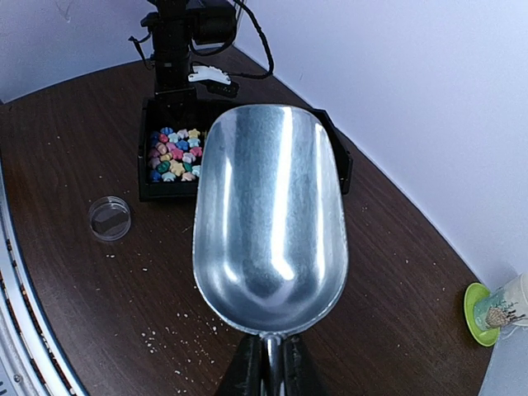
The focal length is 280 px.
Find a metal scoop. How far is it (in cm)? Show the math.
Location: (270, 252)
Edges: (193, 250), (346, 250)
Span in the image = 346 − 193 = 153 px
True span ≈ 5.8 cm
Distance from the camera = focal length × true span ÷ span in the image = 280 × 5.8 ÷ 153 = 10.6 cm
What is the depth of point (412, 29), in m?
0.462
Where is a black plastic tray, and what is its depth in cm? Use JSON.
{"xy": [199, 115], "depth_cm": 47.1}
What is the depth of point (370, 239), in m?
0.498
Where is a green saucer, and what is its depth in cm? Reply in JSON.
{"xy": [477, 292], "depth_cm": 48.5}
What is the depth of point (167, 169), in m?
0.428
